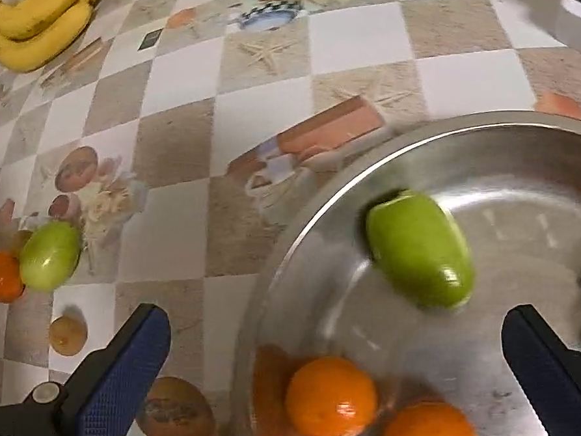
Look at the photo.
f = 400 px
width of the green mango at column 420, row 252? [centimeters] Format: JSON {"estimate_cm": 3.8}
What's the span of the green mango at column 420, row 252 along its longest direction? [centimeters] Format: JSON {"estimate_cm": 5.4}
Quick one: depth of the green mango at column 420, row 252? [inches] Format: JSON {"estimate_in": 6.2}
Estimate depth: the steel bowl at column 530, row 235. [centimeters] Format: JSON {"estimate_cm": 17.7}
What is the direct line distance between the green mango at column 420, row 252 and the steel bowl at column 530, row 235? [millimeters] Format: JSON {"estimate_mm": 64}
